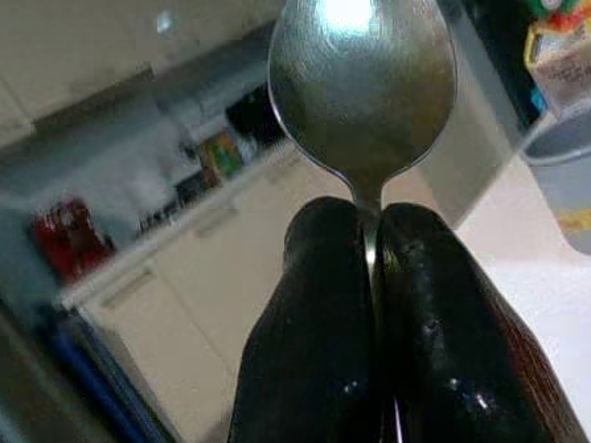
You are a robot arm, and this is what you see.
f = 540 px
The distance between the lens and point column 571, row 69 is 0.402 meters.
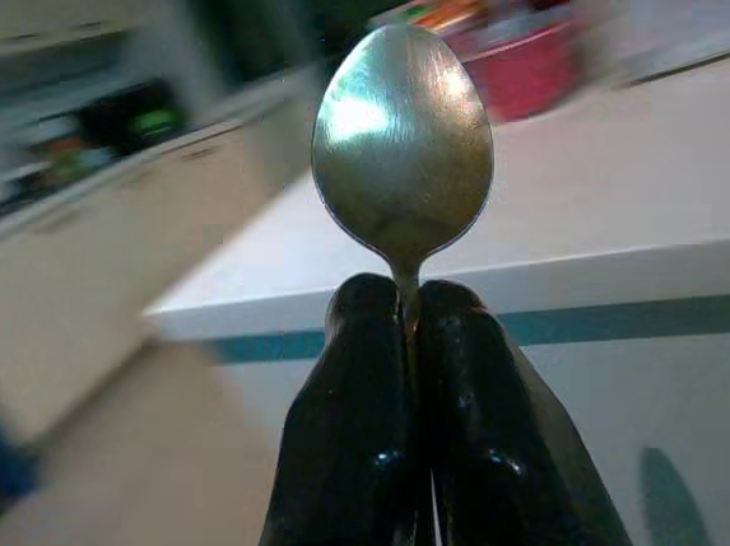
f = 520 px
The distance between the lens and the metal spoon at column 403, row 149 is 0.109 meters.
